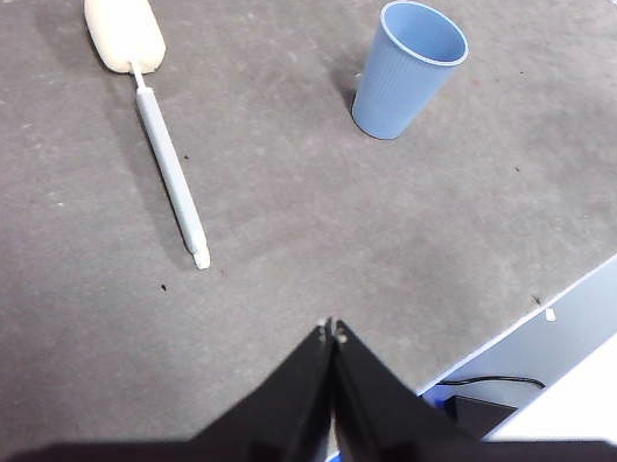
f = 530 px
Which way should the wrist shift in the image, right or left, to go from hovering above the handle to hovering above the blue cup?
right
Which direction, left or right, must x grow across the image so that the handle gets a smaller x than the blue cup?
right
If you slide a sheet of paper up over the printed photo from its bottom edge, which of the blue cup or the handle gets hidden first?
the handle
